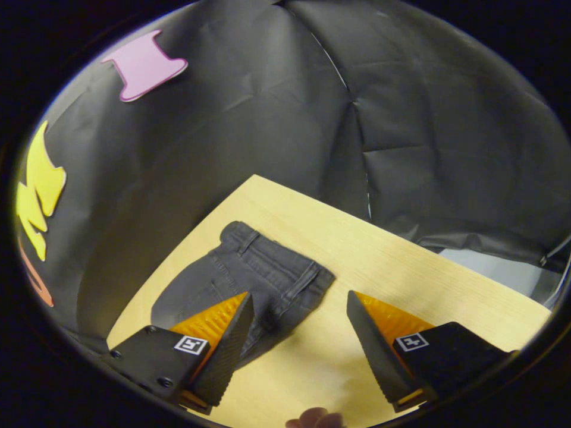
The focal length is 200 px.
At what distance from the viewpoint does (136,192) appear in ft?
0.896

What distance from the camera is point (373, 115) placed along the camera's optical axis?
1.545 ft

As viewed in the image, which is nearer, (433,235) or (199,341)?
(199,341)

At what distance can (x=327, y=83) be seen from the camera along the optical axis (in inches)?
14.90

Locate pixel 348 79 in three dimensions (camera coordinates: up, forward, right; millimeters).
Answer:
(450, 401, 174)

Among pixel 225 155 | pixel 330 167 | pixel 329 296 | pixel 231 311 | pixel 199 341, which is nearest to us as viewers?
pixel 199 341

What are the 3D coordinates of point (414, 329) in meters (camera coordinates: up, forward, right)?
(-0.069, 0.065, 0.066)

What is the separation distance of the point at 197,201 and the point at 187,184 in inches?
1.92

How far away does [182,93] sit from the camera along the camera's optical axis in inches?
9.42

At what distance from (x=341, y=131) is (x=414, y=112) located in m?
0.246

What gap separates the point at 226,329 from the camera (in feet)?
0.275

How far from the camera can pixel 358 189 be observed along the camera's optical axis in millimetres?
633

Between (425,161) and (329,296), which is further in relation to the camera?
(425,161)

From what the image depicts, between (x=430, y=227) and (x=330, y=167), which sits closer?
(x=330, y=167)

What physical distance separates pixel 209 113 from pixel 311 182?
0.983ft

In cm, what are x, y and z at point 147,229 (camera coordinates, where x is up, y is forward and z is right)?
(-3.3, 32.1, -29.0)

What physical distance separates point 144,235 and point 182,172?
172 millimetres

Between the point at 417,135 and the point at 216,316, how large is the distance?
26.49 inches

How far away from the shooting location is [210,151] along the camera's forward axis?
0.338m

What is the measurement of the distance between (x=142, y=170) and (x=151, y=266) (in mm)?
246

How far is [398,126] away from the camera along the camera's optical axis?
459 mm

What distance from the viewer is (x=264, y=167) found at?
413 millimetres

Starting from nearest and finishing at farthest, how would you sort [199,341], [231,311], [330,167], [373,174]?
[199,341]
[231,311]
[330,167]
[373,174]
